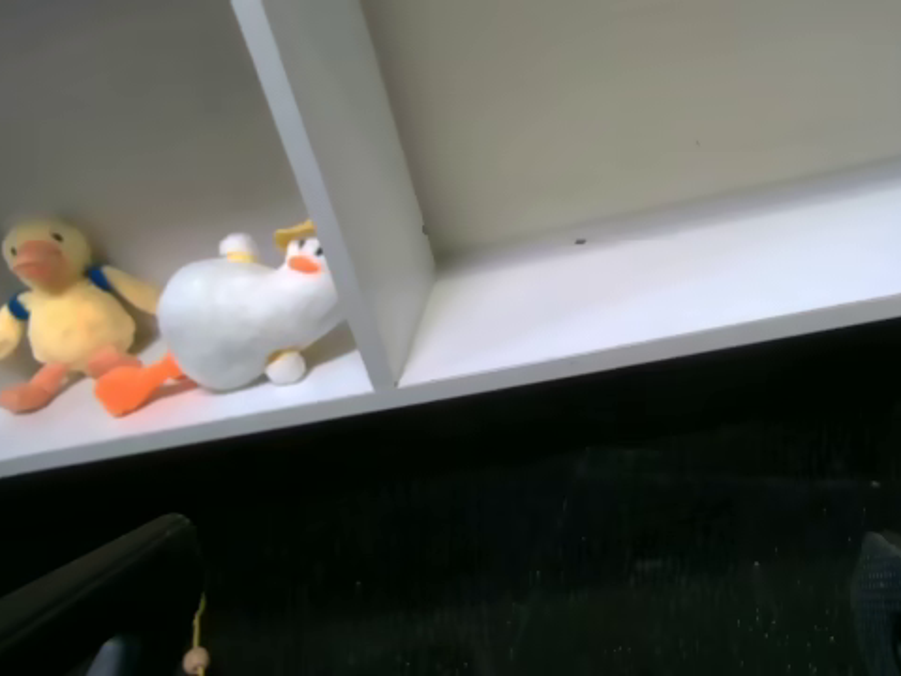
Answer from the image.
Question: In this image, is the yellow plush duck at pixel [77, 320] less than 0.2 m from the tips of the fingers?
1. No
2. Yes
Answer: 1

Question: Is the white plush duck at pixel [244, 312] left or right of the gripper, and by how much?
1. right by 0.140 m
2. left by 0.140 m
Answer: 2

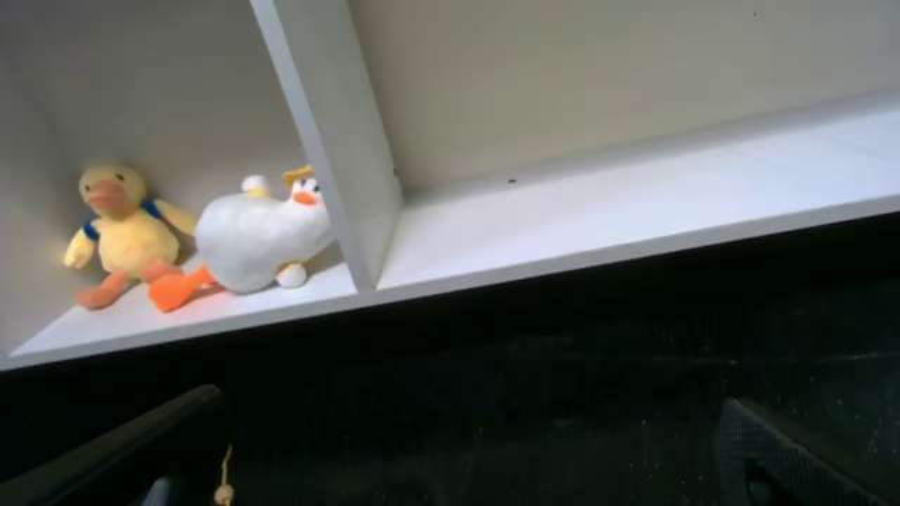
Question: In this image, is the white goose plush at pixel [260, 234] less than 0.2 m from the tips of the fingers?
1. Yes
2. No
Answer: 2

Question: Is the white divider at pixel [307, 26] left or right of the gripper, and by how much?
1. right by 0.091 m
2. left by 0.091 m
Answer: 2

